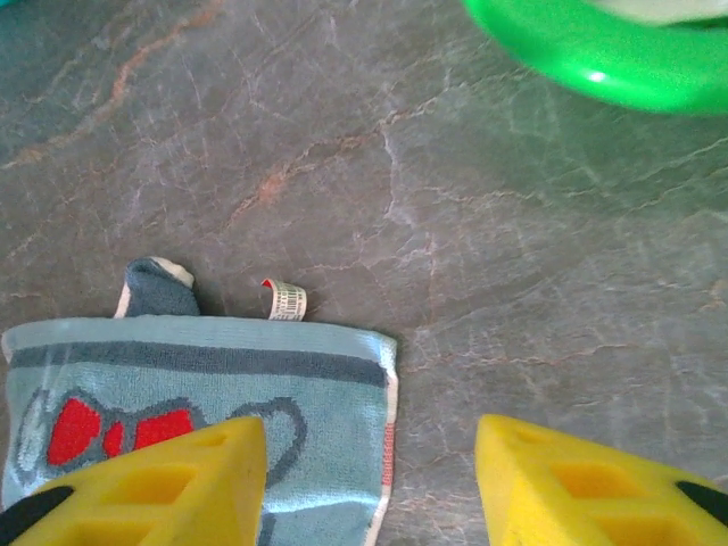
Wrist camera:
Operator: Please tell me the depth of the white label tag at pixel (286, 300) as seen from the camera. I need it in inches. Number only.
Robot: 8.0
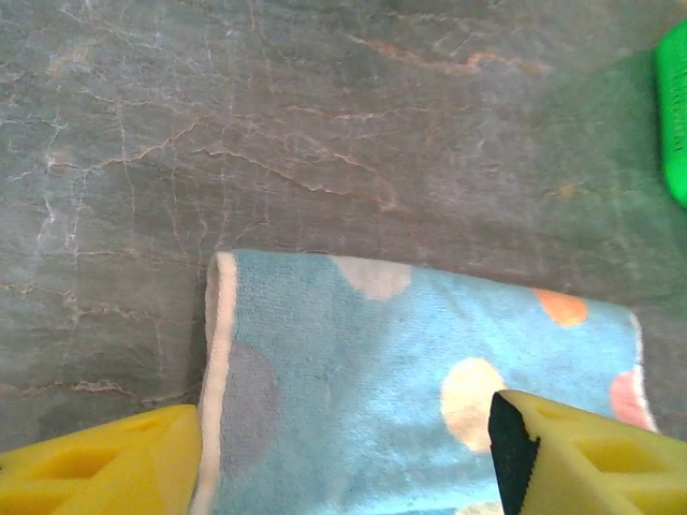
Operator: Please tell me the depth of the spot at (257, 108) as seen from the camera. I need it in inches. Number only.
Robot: 8.0
